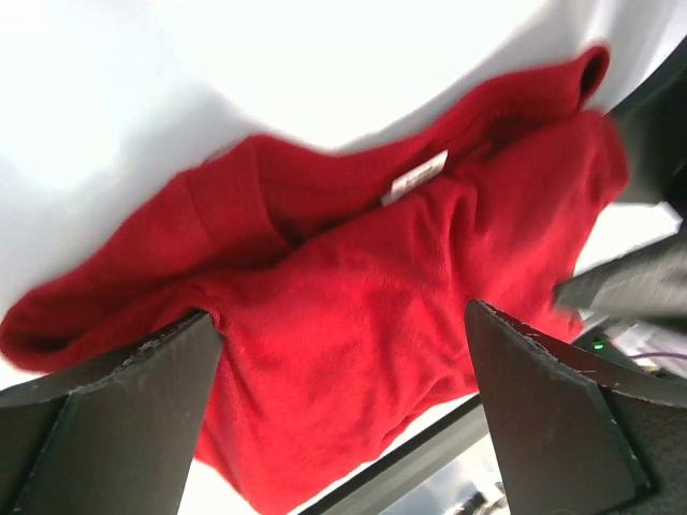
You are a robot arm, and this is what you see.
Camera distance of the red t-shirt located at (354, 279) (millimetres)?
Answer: 142 mm
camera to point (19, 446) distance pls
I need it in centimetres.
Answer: 5.7 cm
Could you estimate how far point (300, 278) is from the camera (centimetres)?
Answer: 13.4 cm
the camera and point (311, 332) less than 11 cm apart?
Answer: no
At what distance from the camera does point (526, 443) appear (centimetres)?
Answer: 9.9 cm
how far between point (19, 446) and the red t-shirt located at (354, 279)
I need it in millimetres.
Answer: 99 mm
